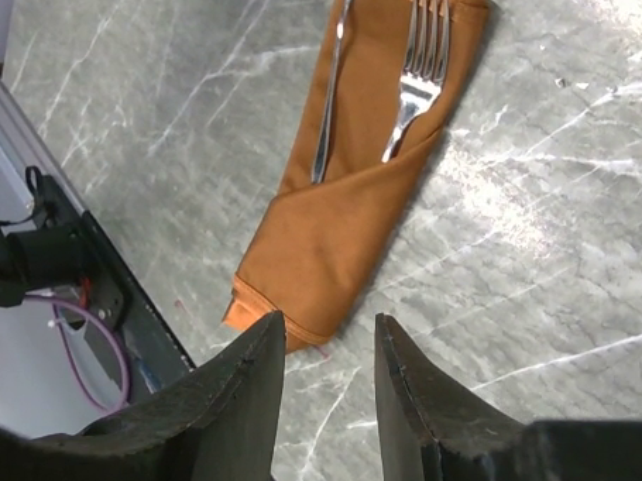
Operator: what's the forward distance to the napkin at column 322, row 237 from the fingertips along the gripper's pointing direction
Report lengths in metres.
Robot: 0.152 metres
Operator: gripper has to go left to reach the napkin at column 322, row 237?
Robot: yes
